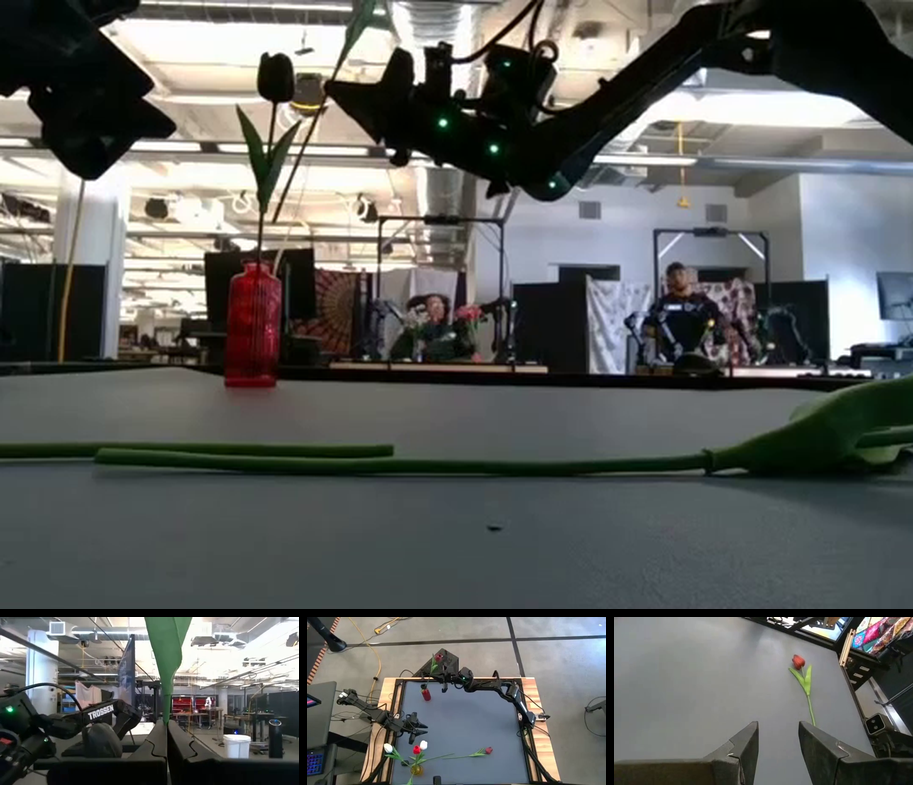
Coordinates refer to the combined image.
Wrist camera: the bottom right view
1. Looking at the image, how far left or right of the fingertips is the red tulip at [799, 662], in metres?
0.096 m right
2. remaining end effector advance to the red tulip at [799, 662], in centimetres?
38.8 cm
